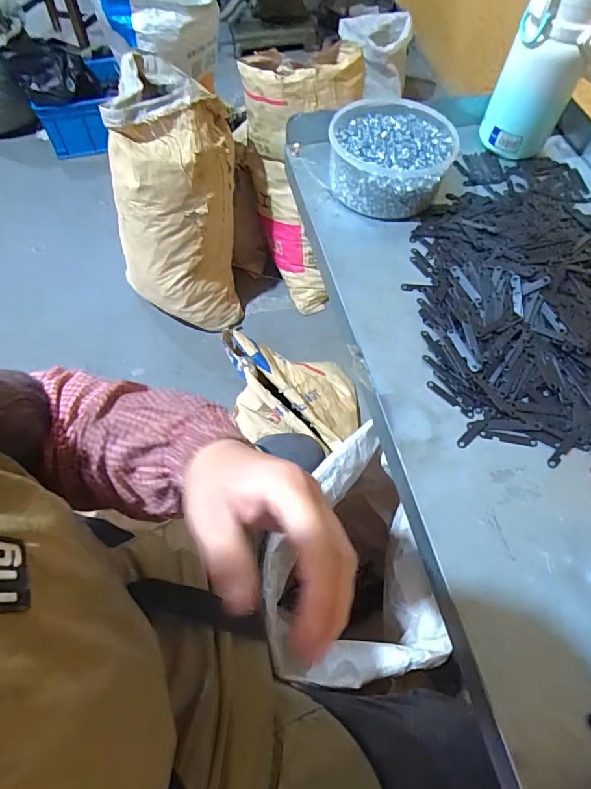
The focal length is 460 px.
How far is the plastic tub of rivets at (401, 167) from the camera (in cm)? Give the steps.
Edge pixels: (329, 152), (459, 152)
True size: about 16.2 cm
Size in the image = 459 - 329 = 130 px
Distance = focal length * true size / size in the image = 460 * 16.2 / 130 = 57.3 cm
